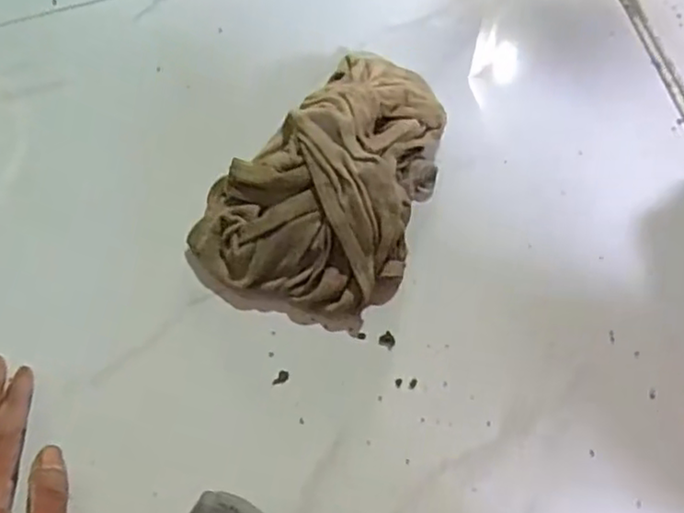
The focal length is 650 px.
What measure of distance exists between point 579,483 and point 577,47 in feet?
1.080

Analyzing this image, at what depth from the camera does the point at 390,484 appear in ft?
1.368

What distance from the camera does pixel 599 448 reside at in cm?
42.0

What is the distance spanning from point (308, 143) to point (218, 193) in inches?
3.24

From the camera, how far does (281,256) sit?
0.441 meters

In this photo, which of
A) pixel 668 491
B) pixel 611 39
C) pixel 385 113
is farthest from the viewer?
pixel 611 39

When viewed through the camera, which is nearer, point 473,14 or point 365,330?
point 365,330

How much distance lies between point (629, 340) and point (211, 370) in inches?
11.15

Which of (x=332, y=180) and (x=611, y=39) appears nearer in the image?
(x=332, y=180)

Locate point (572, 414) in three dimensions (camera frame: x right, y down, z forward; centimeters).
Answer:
(15.1, 10.3, 42.8)

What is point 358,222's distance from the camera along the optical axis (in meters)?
0.431

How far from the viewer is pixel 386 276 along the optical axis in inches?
17.55

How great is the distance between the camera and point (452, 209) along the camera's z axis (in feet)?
1.566

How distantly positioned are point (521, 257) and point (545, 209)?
0.043 metres

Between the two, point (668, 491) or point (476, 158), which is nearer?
point (668, 491)

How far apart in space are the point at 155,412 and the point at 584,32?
1.423 ft

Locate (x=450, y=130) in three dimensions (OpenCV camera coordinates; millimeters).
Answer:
(84, -97, 503)

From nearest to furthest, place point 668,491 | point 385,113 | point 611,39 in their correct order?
point 668,491 < point 385,113 < point 611,39

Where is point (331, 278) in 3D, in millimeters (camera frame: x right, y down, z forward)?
(-7, 15, 443)

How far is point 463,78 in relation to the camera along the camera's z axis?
1.693ft

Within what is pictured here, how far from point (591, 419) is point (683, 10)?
1.124ft

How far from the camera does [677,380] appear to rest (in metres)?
0.431

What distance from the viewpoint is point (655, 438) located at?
0.420 meters
